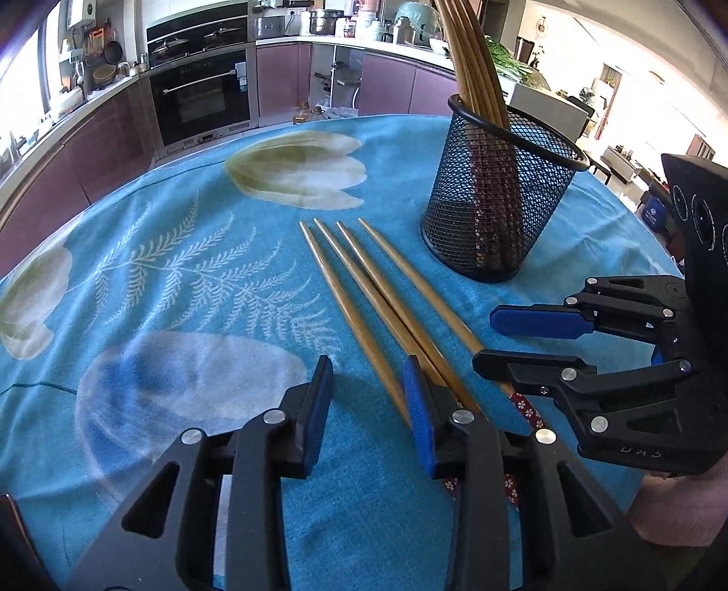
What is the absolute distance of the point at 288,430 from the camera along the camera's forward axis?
0.076 meters

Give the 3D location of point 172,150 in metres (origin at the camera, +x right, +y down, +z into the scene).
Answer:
(-1.587, -1.176, 1.653)

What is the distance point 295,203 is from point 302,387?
5.89 inches

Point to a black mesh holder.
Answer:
(496, 191)

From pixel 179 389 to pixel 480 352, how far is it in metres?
0.152

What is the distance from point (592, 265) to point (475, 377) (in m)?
0.189

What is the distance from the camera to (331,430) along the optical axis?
0.115m

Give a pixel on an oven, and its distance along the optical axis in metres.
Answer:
(200, 96), 1.457 metres

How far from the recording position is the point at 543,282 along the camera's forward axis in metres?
0.184

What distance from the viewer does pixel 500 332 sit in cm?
15.3

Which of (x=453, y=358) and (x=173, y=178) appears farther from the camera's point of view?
(x=173, y=178)

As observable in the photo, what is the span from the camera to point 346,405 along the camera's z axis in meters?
0.122

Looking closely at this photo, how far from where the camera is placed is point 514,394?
0.130 m

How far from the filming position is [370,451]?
0.363ft

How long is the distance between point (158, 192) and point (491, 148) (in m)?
0.252

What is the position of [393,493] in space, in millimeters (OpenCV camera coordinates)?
(12, 87, 99)

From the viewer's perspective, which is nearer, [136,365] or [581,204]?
[136,365]

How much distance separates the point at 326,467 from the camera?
0.104 m

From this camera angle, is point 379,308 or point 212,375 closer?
point 212,375
